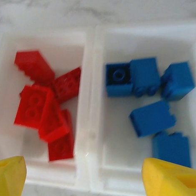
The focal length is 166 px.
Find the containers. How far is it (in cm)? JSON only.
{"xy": [91, 84], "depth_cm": 16.5}
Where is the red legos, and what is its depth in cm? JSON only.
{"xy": [45, 109], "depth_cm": 18.3}
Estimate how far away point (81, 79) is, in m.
0.171
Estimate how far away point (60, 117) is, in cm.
19.2
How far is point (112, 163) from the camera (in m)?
0.211
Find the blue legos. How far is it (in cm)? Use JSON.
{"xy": [154, 105], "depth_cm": 19.0}
